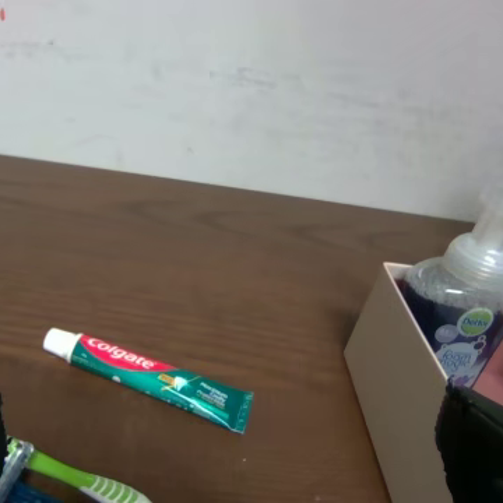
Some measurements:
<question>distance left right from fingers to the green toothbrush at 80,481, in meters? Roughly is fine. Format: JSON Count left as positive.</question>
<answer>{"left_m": 0.07}</answer>
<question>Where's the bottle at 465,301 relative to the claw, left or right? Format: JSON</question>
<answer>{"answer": "right"}</answer>
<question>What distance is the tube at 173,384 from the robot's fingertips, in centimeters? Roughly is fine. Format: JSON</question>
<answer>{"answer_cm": 21}</answer>
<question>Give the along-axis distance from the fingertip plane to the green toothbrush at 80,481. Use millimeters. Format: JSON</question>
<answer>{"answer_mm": 90}</answer>
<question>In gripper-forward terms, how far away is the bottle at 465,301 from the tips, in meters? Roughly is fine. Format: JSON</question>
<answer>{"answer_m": 0.17}</answer>
